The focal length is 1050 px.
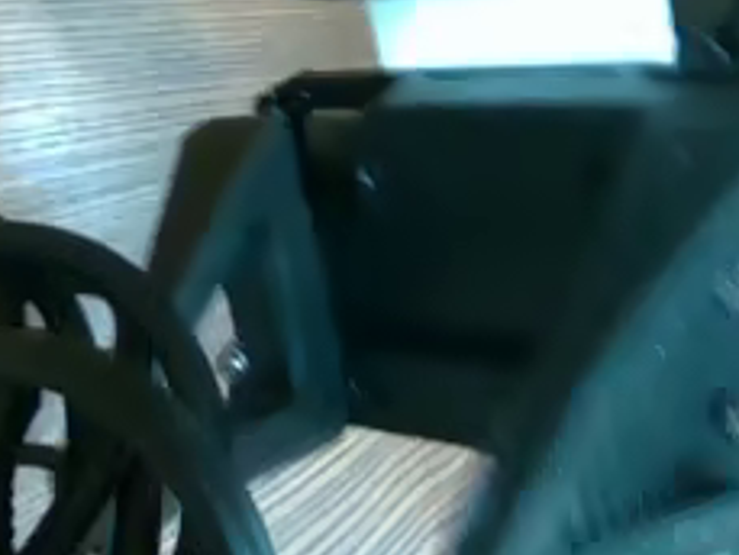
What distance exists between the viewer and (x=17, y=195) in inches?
11.37

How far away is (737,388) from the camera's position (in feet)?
0.47

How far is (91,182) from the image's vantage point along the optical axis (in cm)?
31.4

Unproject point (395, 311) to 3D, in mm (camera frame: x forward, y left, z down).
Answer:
(196, -4, 6)

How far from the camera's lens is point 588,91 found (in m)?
0.16

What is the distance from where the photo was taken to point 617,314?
0.419 feet

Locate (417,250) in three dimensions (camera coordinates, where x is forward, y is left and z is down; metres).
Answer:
(0.187, -0.008, -0.005)

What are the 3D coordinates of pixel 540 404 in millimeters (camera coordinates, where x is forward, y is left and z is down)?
(122, -19, 14)

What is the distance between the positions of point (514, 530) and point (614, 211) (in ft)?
0.15

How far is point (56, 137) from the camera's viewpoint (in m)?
0.30

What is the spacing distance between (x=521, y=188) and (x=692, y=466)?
53 mm

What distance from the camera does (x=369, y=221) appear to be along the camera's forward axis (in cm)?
18.9

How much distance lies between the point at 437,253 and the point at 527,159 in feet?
0.09

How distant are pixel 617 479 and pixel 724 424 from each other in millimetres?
24

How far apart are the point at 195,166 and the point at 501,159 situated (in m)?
0.05

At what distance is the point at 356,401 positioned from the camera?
208mm

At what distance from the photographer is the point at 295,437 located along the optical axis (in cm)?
19.3

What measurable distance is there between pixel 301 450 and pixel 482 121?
0.07 meters
